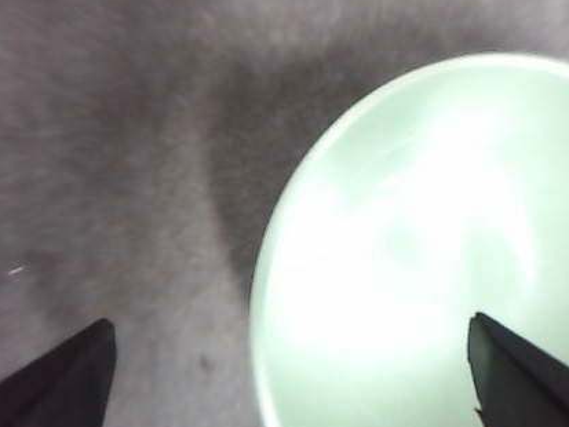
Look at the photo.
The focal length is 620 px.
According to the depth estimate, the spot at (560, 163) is 7 in from the camera.
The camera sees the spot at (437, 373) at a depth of 8 in.
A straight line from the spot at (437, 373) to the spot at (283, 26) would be 5 in long.
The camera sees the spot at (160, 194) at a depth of 8 in.
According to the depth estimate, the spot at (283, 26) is 8 in from the camera.
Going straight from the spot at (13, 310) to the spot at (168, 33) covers 4 in.
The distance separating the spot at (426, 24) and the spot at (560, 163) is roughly 3 in.
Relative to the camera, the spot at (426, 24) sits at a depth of 8 in.
